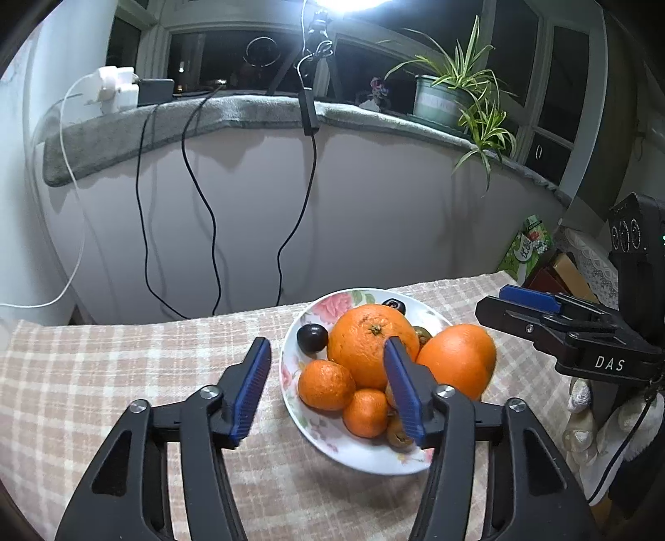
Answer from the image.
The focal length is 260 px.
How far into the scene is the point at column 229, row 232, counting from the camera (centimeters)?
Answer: ~38.0 centimeters
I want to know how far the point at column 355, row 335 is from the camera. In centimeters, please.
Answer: ~18.1 centimeters
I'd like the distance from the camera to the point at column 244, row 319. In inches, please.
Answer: ~9.6 inches
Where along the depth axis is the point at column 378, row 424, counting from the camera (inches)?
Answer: ~6.0 inches
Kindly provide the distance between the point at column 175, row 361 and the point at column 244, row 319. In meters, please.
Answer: ~0.082 meters
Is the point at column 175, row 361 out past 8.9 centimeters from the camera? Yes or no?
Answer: yes
